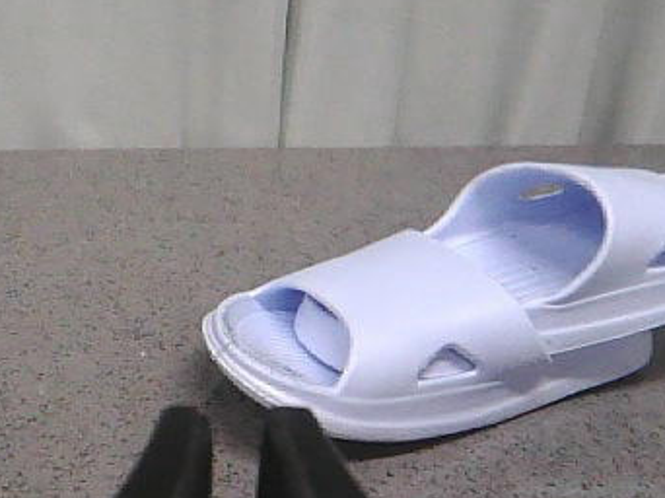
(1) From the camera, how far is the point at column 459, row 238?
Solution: approx. 0.473 metres
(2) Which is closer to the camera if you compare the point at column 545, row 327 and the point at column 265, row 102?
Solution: the point at column 545, row 327
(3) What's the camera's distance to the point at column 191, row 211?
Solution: approx. 0.576 metres
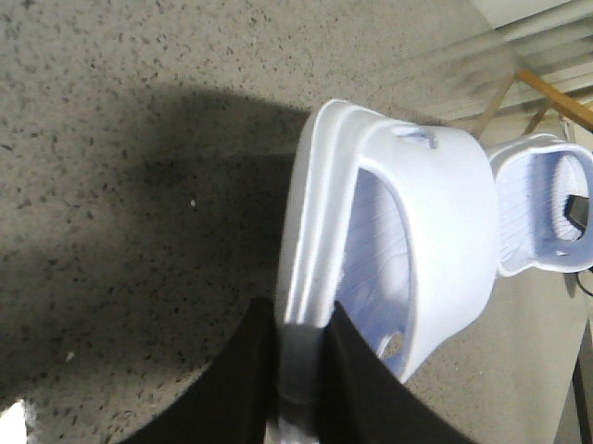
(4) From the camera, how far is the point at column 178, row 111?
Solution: approx. 0.180 metres
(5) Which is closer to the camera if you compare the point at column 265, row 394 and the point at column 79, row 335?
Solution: the point at column 265, row 394
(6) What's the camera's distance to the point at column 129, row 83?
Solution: approx. 0.163 metres
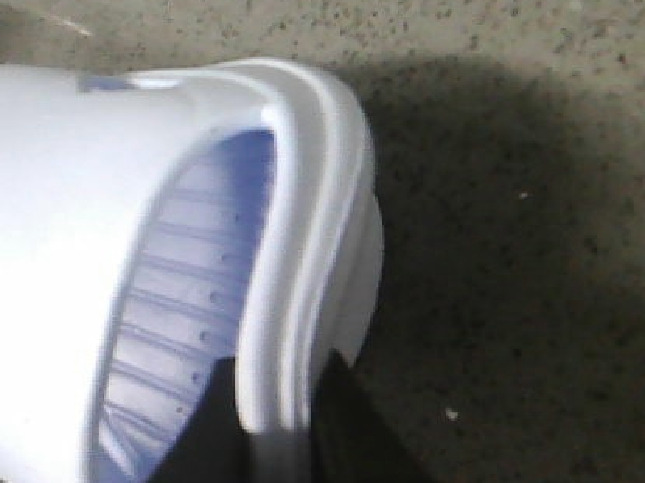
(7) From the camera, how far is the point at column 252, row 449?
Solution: approx. 0.090 metres
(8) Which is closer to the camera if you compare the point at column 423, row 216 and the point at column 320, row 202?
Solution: the point at column 320, row 202
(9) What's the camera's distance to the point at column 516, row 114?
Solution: approx. 0.164 metres
